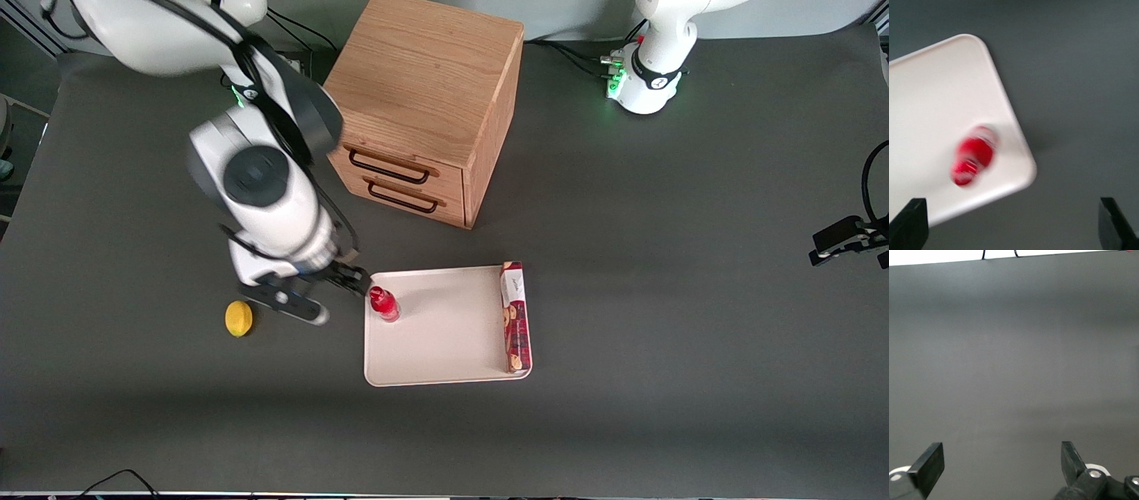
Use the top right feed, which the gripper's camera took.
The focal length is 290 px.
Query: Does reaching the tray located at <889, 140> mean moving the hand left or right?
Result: Left.
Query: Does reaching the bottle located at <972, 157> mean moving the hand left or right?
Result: Left.
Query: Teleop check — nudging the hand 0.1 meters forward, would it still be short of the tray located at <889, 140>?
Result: Yes.
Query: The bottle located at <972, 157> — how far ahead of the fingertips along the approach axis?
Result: 0.212 meters.
